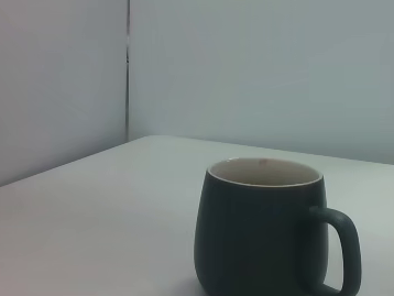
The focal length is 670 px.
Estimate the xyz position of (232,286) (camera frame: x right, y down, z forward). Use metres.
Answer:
(0.024, 0.091, 0.444)

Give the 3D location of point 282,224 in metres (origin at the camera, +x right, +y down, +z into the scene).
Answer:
(0.055, 0.049, 0.430)

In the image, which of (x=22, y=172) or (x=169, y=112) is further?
(x=169, y=112)

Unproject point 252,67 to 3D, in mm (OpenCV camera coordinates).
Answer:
(77, -111, 920)

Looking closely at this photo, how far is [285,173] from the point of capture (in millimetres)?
496

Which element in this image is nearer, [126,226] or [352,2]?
[126,226]

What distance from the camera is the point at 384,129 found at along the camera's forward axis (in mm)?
877

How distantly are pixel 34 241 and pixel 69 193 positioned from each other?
0.451 feet

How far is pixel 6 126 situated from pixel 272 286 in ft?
1.298

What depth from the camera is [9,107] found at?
0.722 meters

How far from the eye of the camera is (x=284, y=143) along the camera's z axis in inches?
36.59

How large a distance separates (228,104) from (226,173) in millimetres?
465

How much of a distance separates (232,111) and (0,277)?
50.8 centimetres

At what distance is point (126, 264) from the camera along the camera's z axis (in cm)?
52.2

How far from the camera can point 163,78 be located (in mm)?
968

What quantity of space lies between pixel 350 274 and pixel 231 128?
21.94 inches

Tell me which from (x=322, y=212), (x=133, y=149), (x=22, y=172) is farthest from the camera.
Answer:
(x=133, y=149)

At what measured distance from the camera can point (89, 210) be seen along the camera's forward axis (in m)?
0.648

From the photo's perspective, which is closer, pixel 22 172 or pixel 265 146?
pixel 22 172

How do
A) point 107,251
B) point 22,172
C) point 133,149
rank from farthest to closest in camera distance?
point 133,149
point 22,172
point 107,251

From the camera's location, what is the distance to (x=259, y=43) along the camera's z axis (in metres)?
0.909

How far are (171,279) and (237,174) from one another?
3.57 inches

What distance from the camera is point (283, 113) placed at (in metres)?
0.920
